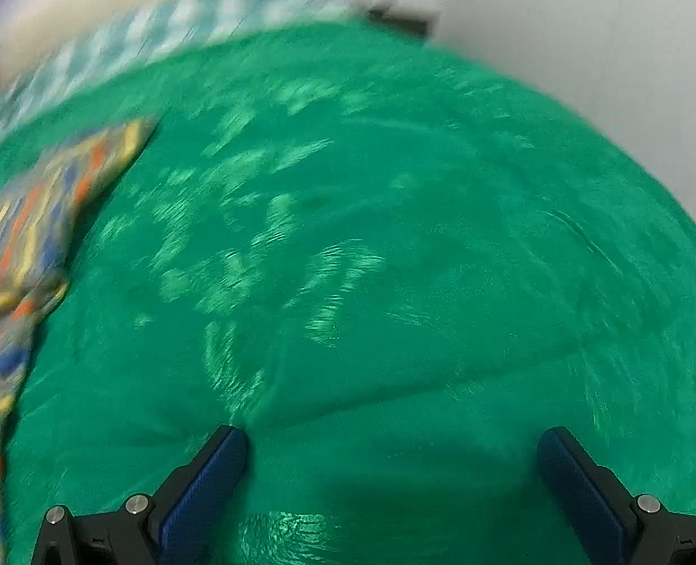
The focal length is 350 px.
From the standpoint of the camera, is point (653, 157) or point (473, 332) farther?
point (653, 157)

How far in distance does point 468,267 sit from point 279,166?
11.0 centimetres

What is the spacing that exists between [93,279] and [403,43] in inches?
18.18

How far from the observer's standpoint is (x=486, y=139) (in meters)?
0.196

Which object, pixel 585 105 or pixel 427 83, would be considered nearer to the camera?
pixel 427 83

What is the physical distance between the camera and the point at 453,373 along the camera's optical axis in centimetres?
10.1

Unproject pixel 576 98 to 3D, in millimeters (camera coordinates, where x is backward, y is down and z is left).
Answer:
(-836, -648, -716)

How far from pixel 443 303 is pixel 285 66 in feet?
1.038

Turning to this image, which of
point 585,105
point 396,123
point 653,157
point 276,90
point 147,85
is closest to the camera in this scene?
point 396,123

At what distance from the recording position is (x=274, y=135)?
0.196 meters

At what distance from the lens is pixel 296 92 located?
0.795ft

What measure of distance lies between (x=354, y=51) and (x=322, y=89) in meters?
0.159

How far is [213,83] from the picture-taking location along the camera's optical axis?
0.289m

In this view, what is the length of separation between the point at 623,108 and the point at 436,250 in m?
1.060

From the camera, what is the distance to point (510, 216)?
14.7cm

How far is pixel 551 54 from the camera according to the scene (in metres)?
0.862

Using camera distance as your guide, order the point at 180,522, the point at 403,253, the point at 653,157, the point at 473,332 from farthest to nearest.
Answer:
the point at 653,157, the point at 403,253, the point at 473,332, the point at 180,522

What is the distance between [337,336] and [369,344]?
11 mm

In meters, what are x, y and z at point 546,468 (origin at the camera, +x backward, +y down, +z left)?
(-0.076, 0.052, -0.056)

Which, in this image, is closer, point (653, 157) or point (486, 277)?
point (486, 277)

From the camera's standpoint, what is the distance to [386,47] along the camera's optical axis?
0.363 m

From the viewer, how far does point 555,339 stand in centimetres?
10.6

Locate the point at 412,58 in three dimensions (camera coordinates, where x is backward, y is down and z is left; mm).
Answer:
(-322, -254, -62)
